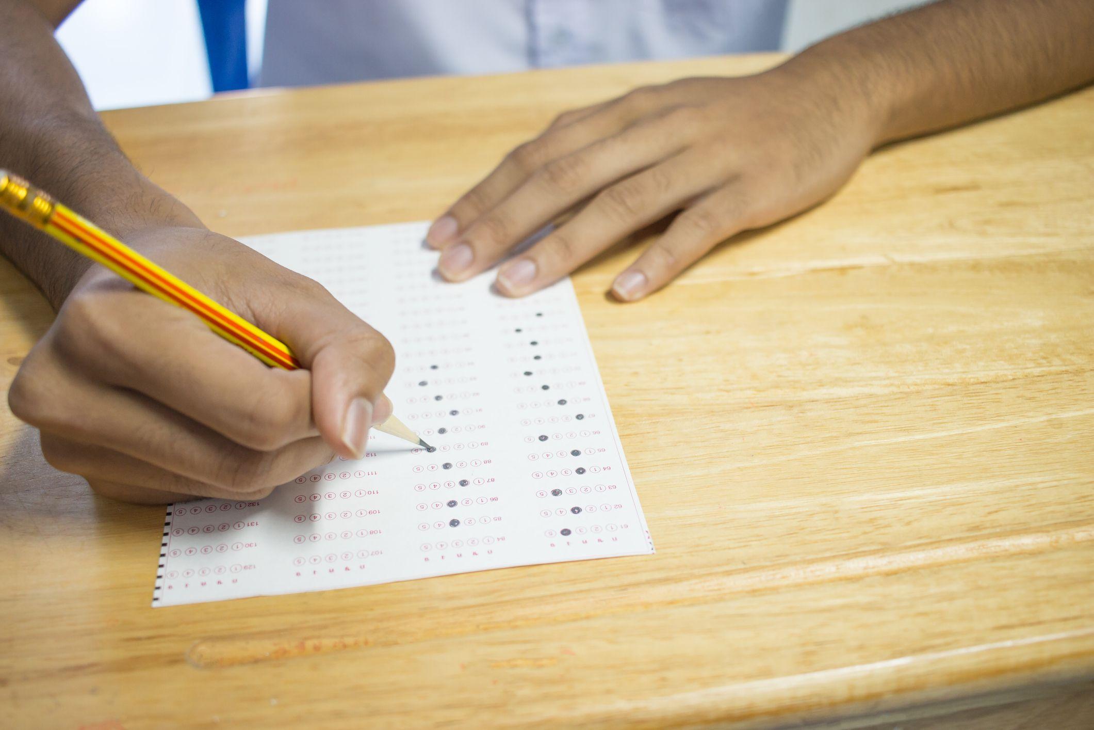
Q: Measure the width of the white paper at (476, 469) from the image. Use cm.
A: 17.0 cm.
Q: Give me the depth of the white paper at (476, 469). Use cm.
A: 35.5 cm.
